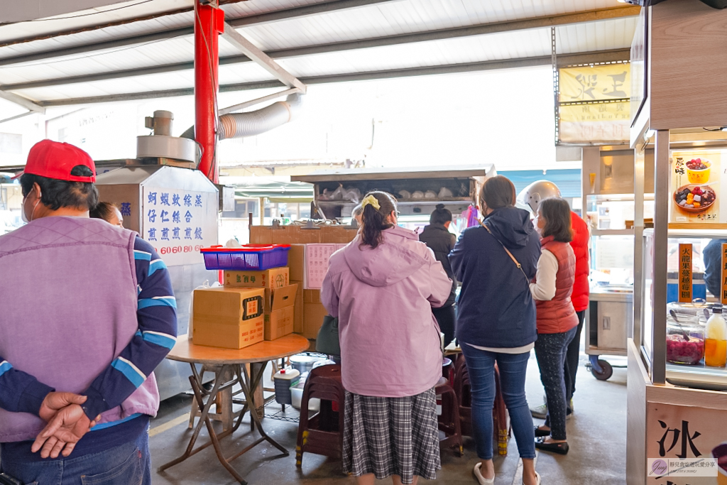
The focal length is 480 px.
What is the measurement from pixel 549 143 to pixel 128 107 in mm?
9140

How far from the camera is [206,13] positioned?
4988mm

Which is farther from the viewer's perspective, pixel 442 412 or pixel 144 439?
pixel 442 412

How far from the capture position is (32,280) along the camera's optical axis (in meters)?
1.34

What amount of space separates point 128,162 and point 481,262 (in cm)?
327

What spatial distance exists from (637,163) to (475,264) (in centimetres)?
97

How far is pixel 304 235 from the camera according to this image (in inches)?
145

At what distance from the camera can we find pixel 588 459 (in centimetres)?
322

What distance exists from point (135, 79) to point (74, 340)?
7007mm

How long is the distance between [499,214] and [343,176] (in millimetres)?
2233

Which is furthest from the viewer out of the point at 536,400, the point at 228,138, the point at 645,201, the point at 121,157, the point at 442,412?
the point at 121,157

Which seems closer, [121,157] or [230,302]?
[230,302]

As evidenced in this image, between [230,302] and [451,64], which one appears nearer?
[230,302]

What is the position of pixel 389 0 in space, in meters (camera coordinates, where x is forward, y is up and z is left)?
(4.80, 2.41, -0.26)

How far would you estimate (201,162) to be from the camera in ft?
17.0

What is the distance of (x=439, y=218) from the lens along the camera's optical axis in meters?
4.41

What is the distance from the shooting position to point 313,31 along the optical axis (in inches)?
224

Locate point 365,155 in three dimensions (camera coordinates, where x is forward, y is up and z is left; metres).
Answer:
(9.79, 1.77, -0.04)

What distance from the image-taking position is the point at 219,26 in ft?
16.7

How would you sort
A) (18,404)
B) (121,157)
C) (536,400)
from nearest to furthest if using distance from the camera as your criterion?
(18,404) → (536,400) → (121,157)

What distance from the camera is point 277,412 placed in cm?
411

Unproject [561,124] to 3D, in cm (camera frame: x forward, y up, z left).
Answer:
(517, 126, -213)

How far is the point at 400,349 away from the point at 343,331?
32cm
